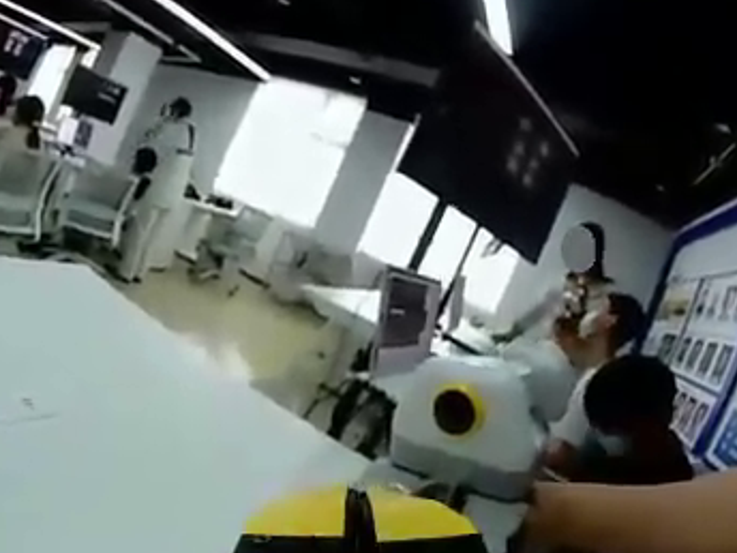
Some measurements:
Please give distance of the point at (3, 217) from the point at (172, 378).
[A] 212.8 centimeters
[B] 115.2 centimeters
[A]
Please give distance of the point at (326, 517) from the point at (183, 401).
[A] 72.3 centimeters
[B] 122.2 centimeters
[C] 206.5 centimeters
[A]
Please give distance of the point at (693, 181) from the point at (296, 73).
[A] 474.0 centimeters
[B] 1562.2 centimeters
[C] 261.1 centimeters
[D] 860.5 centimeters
[A]
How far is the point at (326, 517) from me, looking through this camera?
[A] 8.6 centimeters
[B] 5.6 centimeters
[A]
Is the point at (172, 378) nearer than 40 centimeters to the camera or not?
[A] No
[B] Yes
[A]
